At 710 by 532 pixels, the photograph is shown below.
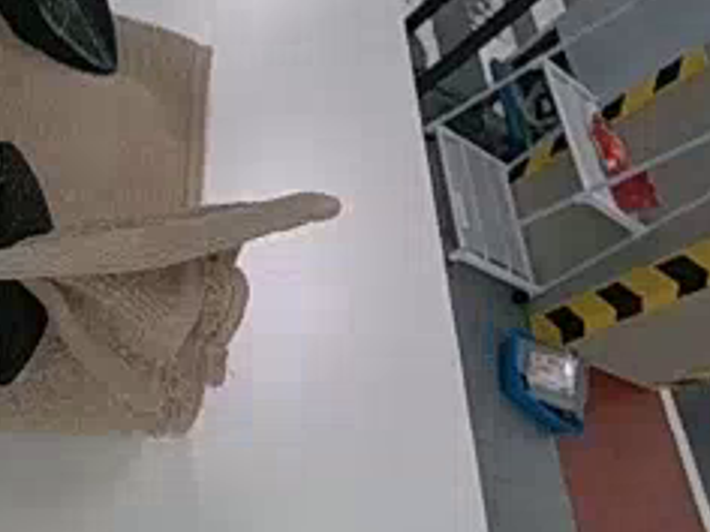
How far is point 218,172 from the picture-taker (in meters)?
0.396

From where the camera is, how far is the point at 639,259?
2.057m

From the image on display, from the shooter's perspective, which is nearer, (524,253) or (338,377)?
(338,377)

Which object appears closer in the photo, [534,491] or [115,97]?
[115,97]

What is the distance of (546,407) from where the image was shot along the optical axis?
2.010 meters

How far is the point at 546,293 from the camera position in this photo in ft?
7.366

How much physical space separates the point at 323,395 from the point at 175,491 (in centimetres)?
11.3

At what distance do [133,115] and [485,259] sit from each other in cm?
188.2

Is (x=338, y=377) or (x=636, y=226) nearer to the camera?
(x=338, y=377)

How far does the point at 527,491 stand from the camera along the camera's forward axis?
1.903 metres

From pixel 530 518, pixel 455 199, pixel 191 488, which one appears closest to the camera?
pixel 191 488

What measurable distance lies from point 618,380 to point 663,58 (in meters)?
1.168

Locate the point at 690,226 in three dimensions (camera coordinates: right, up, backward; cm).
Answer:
(93.7, 11.1, -196.5)

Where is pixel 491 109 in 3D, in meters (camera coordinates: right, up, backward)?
(0.565, 0.660, -2.832)

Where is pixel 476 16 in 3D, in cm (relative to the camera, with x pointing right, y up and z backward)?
(57.9, 121.2, -323.9)

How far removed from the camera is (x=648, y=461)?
2.478 meters

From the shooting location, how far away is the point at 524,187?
2455mm

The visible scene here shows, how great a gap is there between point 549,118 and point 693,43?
0.513 meters

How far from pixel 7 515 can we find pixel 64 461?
2.9 centimetres

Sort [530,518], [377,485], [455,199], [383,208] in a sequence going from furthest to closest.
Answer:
[455,199] > [530,518] > [383,208] > [377,485]

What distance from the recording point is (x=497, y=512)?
177.1 centimetres

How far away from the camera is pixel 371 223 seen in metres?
0.481

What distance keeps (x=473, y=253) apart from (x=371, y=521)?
70.83 inches
